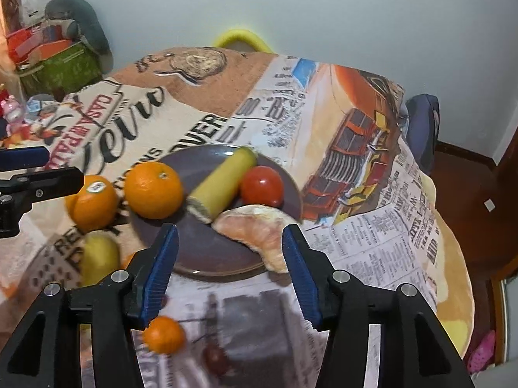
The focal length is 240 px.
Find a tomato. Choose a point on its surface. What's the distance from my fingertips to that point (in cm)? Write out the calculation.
Where the fingertips would meet: pixel (230, 238), depth ≈ 12.9 cm
Tomato: pixel (262, 183), depth ≈ 24.9 cm
Ahead = object depth − fingertip depth = 24.9 − 12.9 = 12.0 cm
Right of the fingertips ≈ 3.5 cm
Down from the fingertips ≈ -2.4 cm
Distance = √(ahead² + right² + down²) = √(12.0² + 3.5² + (-2.4)²) = 12.7 cm
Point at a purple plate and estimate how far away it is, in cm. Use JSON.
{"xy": [206, 255], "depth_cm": 21.6}
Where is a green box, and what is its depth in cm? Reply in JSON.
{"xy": [70, 69], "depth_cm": 115.7}
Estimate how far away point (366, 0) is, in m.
0.803
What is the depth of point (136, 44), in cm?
127.9
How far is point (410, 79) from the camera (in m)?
0.989
